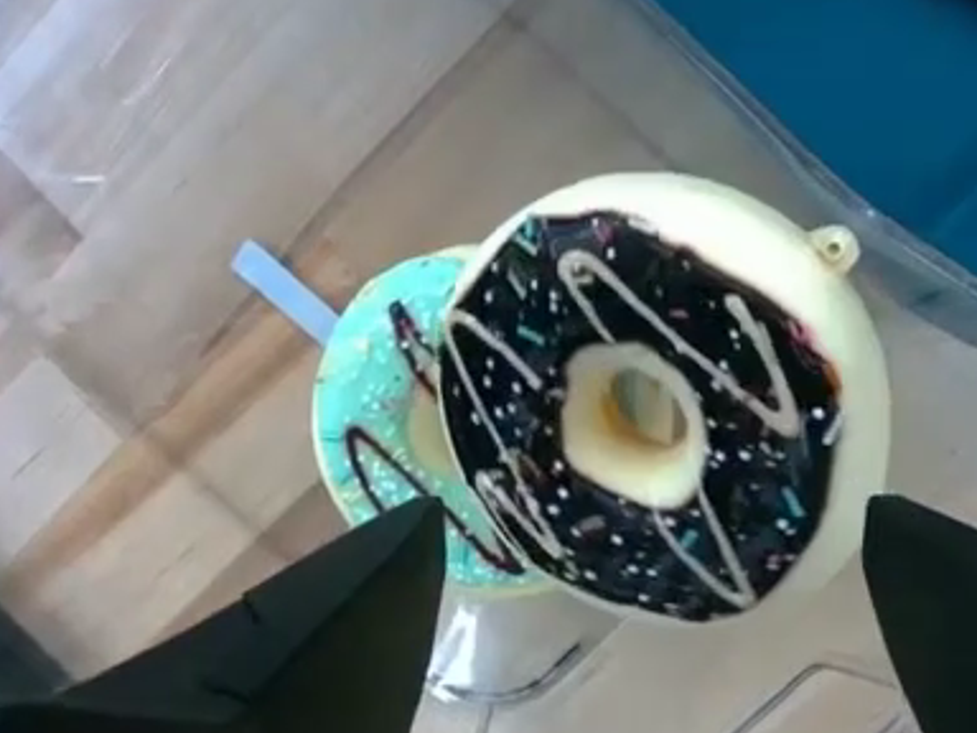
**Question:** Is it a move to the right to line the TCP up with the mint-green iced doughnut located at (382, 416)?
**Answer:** no

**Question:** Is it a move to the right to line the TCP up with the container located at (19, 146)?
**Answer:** no

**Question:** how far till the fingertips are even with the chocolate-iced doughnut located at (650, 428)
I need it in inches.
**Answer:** Approx. 1.5 in.

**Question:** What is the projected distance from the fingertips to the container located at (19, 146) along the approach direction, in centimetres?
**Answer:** Around 12.4 cm to go.

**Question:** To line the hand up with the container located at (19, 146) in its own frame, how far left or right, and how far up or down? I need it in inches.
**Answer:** The gripper should go 6.2 in to the left and 1.6 in up.

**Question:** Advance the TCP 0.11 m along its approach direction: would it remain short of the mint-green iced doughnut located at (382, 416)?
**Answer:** no

